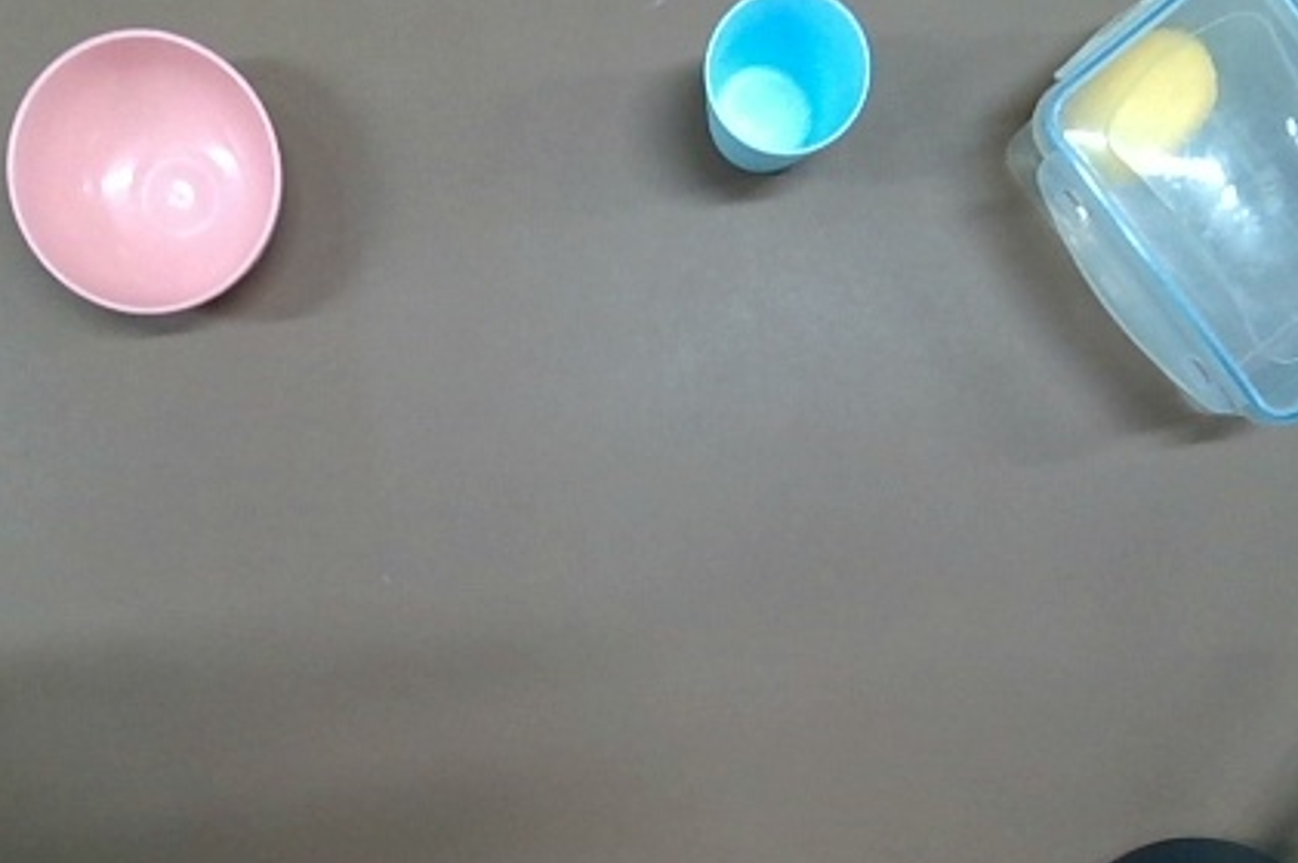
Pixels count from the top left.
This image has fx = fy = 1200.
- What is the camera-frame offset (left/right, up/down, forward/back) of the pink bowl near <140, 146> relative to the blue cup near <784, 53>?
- Left by 13.0 in, down by 1.7 in and forward by 0.4 in.
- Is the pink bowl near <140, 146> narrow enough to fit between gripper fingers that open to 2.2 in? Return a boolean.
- False
